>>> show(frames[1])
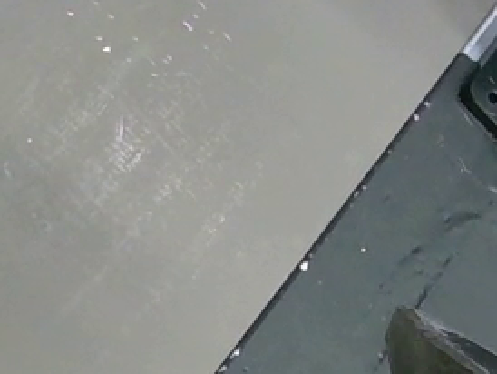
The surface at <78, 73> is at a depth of 31 cm.
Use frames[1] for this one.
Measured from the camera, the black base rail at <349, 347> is 34 cm away.
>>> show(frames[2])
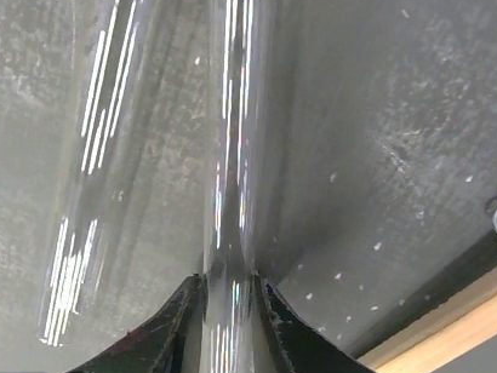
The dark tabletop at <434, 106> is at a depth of 12 cm.
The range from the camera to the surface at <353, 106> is 12 cm.
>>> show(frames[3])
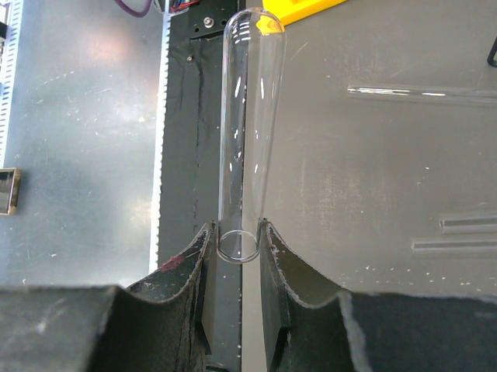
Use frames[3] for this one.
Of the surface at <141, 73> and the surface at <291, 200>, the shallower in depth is the surface at <291, 200>.
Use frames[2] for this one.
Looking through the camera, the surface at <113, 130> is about 13 cm away.
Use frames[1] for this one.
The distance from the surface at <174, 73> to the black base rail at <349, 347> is 15 cm.
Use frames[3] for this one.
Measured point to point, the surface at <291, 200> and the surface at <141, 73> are 29 cm apart.
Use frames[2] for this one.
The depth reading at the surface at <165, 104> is 13 cm.
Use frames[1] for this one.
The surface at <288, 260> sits 34 cm from the camera.
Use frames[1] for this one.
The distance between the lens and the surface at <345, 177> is 36 cm.
